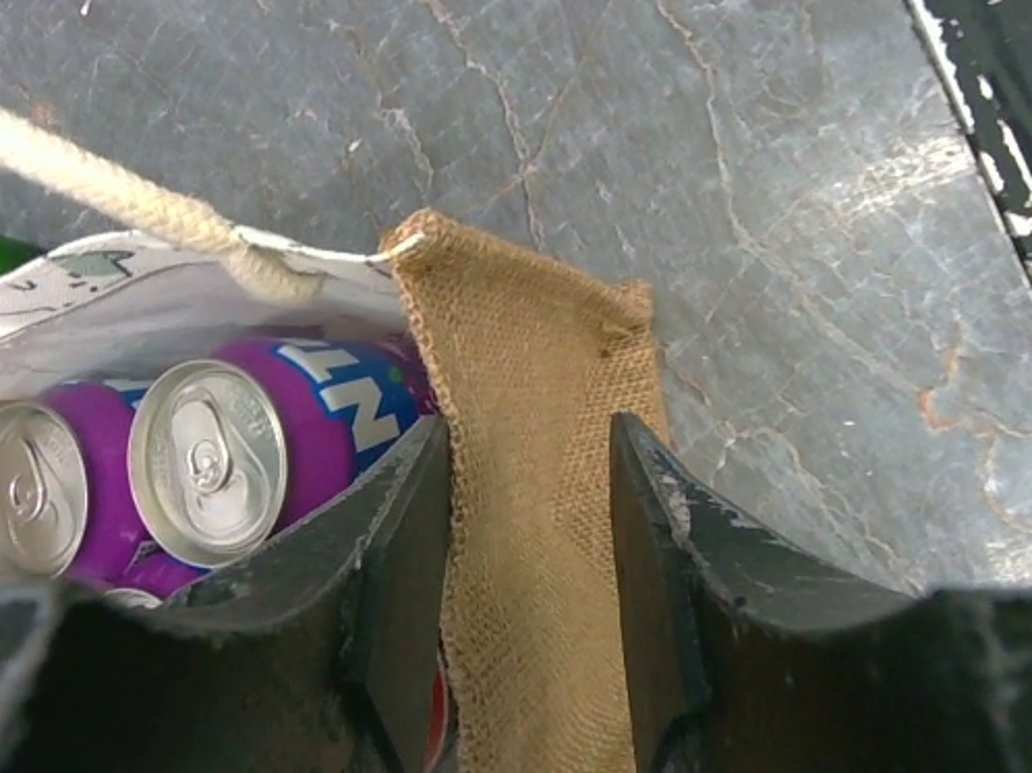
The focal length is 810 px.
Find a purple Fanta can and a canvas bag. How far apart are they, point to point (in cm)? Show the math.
Purple Fanta can: at (249, 434), depth ≈ 20.5 cm
Canvas bag: at (535, 347), depth ≈ 20.4 cm
Difference across the image ≈ 7.6 cm
Depth difference = 20.5 - 20.4 = 0.1 cm
Distance = sqrt(difference across the image^2 + depth difference^2) = sqrt(7.6^2 + 0.1^2) = 7.6 cm
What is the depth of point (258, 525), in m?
0.203
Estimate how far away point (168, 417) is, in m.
0.215
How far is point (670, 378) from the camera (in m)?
0.279
